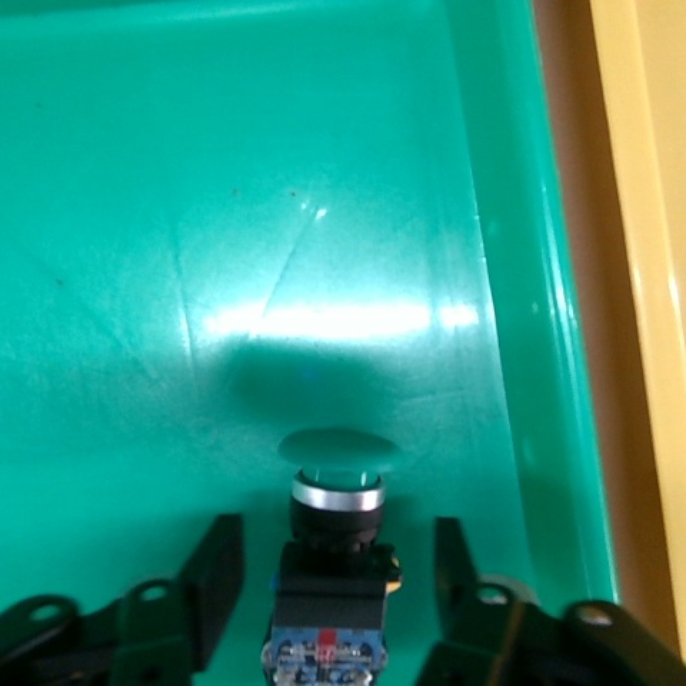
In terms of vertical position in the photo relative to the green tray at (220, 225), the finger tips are further down.
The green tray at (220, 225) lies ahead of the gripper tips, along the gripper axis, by 40 millimeters.
